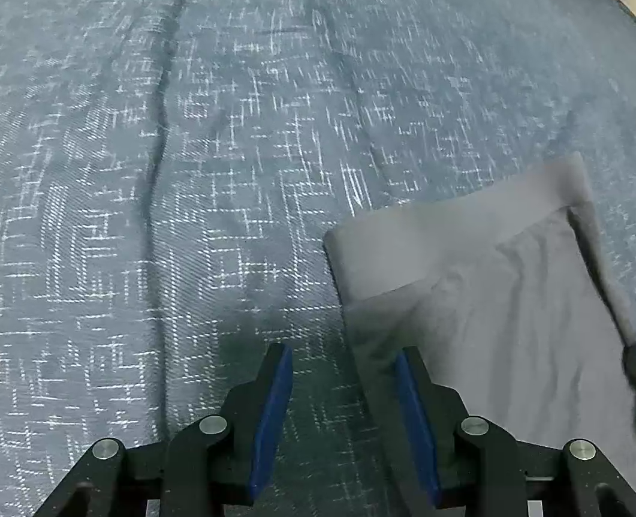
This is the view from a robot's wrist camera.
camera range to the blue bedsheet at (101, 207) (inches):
5.5
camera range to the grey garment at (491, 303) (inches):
6.3
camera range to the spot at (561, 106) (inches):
10.1
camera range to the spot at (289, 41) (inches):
8.1
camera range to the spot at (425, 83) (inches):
8.5
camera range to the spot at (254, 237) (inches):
5.9
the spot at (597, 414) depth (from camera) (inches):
5.9
